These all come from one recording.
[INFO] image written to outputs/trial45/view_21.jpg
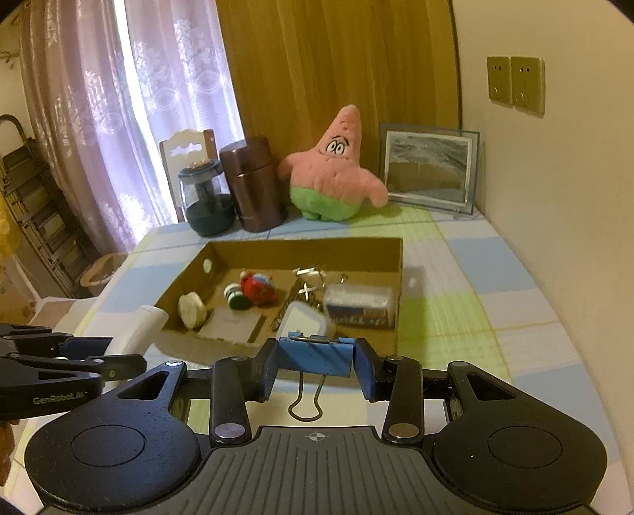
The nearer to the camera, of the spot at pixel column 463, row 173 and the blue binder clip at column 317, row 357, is the blue binder clip at column 317, row 357.
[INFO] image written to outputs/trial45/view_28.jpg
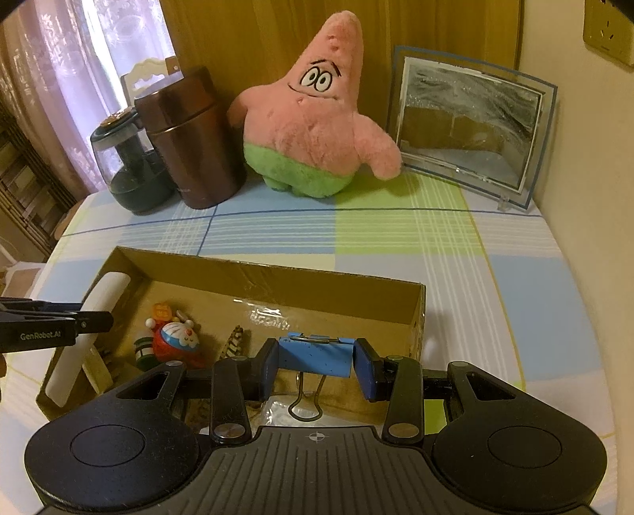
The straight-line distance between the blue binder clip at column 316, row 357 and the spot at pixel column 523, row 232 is 31.8 cm.
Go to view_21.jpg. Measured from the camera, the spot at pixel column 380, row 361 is 10.3 cm away.
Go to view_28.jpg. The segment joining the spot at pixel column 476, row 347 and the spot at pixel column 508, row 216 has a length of 19.4 cm.
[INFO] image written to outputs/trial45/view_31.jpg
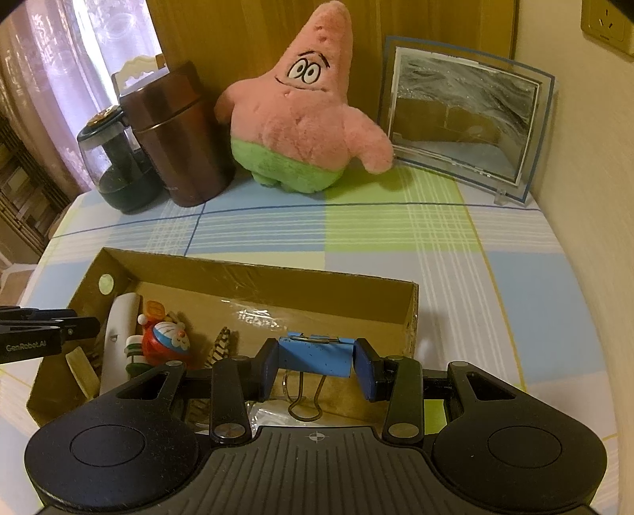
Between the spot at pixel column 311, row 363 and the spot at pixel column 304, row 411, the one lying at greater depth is the spot at pixel column 304, row 411.
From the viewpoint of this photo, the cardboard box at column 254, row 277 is 24.3 cm away.
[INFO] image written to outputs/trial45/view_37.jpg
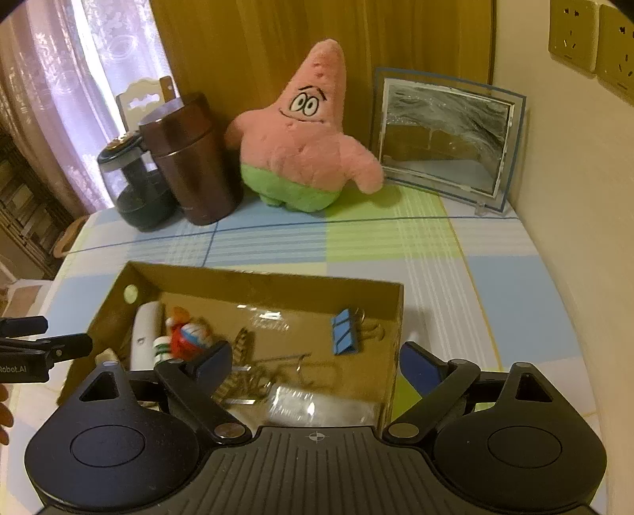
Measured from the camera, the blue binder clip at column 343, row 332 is 27.9 cm away.
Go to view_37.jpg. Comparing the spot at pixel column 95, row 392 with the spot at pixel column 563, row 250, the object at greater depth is the spot at pixel column 563, row 250.
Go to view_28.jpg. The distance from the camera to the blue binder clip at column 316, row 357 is 13.6 cm.
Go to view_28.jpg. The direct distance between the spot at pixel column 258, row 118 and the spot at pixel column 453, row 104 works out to 24.3 cm.
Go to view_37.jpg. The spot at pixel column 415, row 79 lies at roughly 33.1 cm from the camera.
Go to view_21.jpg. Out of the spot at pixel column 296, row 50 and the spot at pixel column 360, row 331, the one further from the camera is the spot at pixel column 296, row 50.
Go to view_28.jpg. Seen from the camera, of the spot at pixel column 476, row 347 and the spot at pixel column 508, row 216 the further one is the spot at pixel column 508, row 216.
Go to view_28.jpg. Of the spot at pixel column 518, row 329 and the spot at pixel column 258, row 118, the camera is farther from the spot at pixel column 258, row 118.
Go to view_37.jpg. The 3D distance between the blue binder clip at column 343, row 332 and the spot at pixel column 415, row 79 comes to 34.9 cm.
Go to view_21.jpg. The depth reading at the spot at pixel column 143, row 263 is 61.1 cm.
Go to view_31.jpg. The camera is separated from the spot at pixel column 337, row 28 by 24.2 cm.
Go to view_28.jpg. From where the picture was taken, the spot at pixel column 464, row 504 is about 3.4 cm away.
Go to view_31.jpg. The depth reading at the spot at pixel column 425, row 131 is 33.3 cm.
